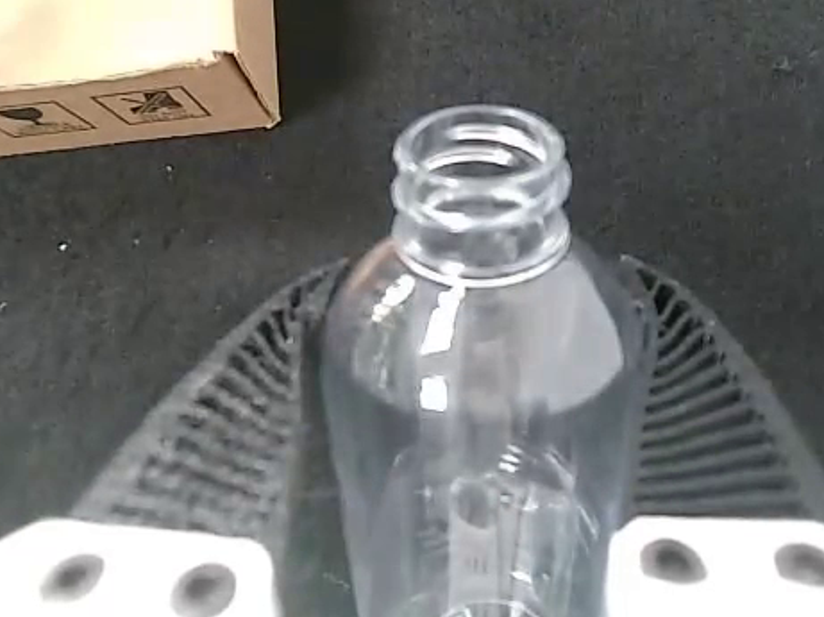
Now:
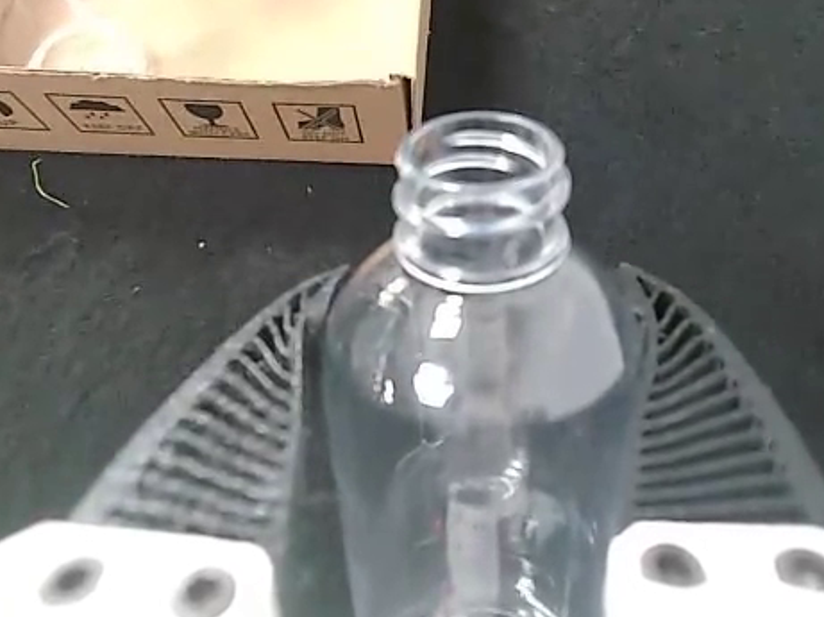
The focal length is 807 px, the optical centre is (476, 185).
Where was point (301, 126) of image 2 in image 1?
[134, 111]
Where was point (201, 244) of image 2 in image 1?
[62, 246]
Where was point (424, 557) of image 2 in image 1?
moved
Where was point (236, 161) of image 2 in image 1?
[85, 149]
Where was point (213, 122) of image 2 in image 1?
[37, 122]
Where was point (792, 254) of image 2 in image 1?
[684, 162]
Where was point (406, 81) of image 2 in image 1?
[228, 55]
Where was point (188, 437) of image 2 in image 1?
on the gripper
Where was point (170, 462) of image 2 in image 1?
on the gripper
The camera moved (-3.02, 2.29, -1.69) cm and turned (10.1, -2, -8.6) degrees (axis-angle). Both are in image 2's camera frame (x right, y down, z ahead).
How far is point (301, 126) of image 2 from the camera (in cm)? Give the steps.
Same point in image 1: (134, 111)
Lens distortion: small
Without the rotation = (134, 111) rotated by (-10.1, 2, 8.6) degrees = (173, 206)
Disparity in x = 173 - 301 = -128 px
Pixels from centre = 173 - 476 = -303 px
Depth = (focal length * move right - pixels from centre * move ahead) / disparity = (807 * (-3.02) - (-303) * (-1.69)) / (-128) = (-2437.14 - 512.07) / (-128) = -2949.21 / (-128) = 23.0 cm
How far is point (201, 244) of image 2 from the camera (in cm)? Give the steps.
Same point in image 1: (62, 246)
Lens distortion: small
Without the rotation = (62, 246) rotated by (-10.1, 2, 8.6) degrees = (73, 328)
Disparity in x = 73 - 201 = -128 px
Pixels from centre = 73 - 476 = -403 px
Depth = (focal length * move right - pixels from centre * move ahead) / disparity = (807 * (-3.02) - (-403) * (-1.69)) / (-128) = (-2437.14 - 681.07) / (-128) = -3118.21 / (-128) = 24.4 cm
